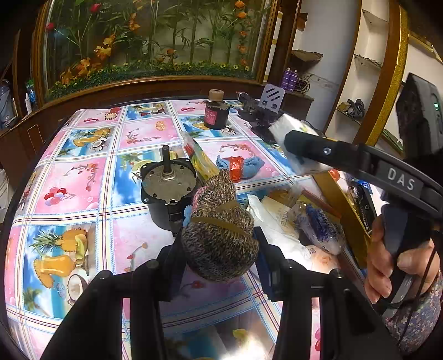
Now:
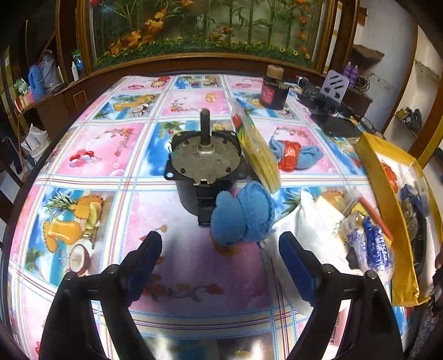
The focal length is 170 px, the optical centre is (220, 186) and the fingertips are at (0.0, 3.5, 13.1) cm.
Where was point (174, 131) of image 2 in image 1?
[134, 162]
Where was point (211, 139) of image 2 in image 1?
[171, 168]
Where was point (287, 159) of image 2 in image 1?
[233, 172]
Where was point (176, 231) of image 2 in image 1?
[155, 245]
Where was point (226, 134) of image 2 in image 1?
[181, 161]
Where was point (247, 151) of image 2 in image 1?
[200, 172]
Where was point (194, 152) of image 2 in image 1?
[160, 179]
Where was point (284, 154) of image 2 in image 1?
[230, 168]
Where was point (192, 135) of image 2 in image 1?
[155, 165]
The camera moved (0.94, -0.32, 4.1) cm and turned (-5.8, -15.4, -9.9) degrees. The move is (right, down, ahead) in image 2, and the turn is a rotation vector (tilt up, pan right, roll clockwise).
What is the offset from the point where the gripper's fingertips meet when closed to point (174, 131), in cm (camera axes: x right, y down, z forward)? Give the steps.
Match in image 1: (134, 162)
Lens distortion: too large to triangulate
Depth by eye ~ 25.0 cm
Right of the camera ~ -7.3 cm
Down from the camera ~ -8.6 cm
From the fingertips = (right, down, depth) - fingertips = (-7.3, -8.6, 25.0) - (0.0, 3.5, 13.1) = (-7.3, -12.1, 11.9) cm
Between the fingers? no
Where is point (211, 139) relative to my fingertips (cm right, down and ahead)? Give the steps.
Match in image 1: (171, 168)
Lens distortion: too large to triangulate
Depth by eye ~ 14.2 cm
Right of the camera = (x - centre x) * depth / focal length = (211 - 220) * 14.2 / 170 = -0.8 cm
Down from the camera = (y - centre y) * depth / focal length = (139 - 186) * 14.2 / 170 = -3.9 cm
From the fingertips = (right, down, depth) - fingertips = (-0.8, -3.9, 14.2) - (0.0, 3.5, 13.1) = (-0.8, -7.4, 1.1) cm
Between the fingers? no
